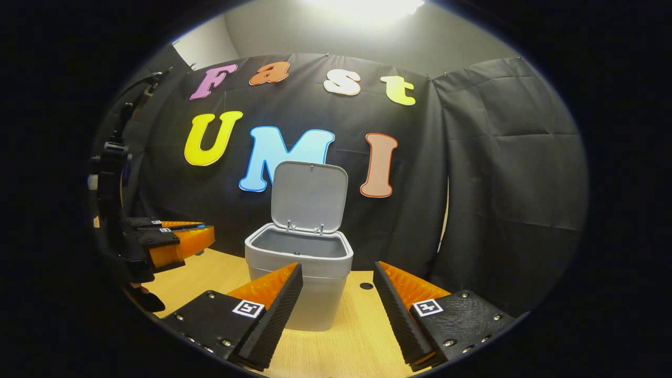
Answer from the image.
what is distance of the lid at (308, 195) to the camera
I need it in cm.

43.6 cm

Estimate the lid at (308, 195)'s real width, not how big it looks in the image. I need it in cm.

20.0 cm

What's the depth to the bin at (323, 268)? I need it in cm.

24.8 cm

